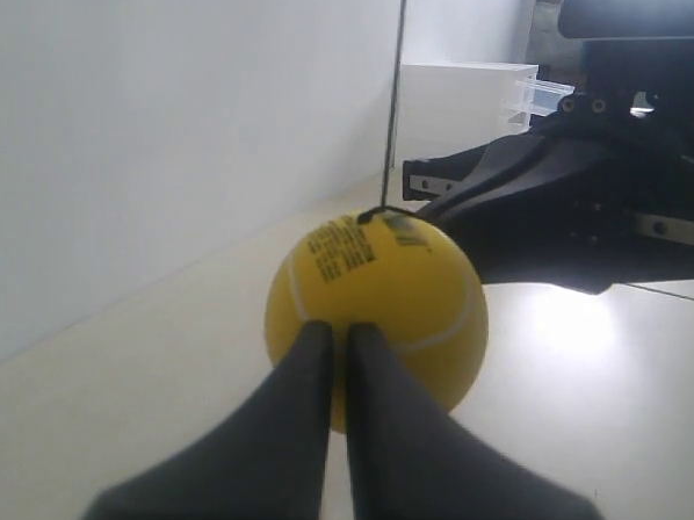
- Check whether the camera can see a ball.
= yes
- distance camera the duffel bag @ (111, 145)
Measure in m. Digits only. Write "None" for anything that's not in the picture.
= None
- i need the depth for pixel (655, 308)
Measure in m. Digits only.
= 0.693
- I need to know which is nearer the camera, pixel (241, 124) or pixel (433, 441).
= pixel (433, 441)
